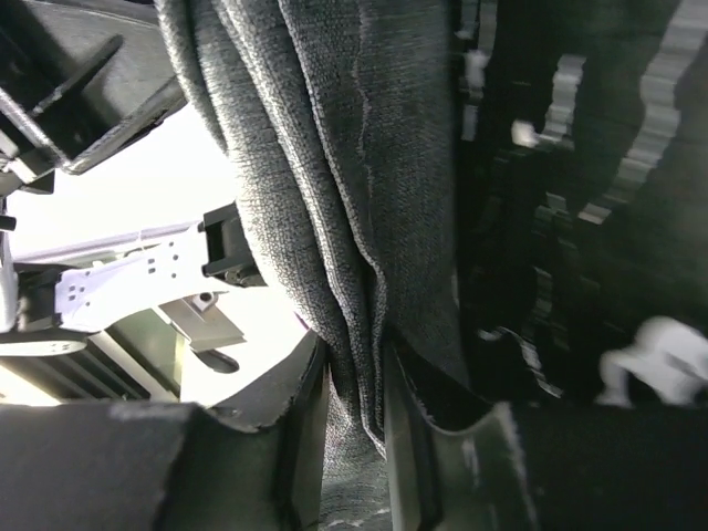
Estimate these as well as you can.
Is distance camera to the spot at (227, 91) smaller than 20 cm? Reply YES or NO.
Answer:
YES.
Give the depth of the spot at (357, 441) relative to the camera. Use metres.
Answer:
0.14 m from the camera.
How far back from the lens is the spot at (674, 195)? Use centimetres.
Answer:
Around 6 cm.
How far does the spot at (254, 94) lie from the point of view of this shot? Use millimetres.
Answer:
I'd estimate 98 mm.
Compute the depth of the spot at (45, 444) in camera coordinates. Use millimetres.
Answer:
That's 32 mm.
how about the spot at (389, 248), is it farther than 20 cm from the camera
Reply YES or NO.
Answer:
NO.
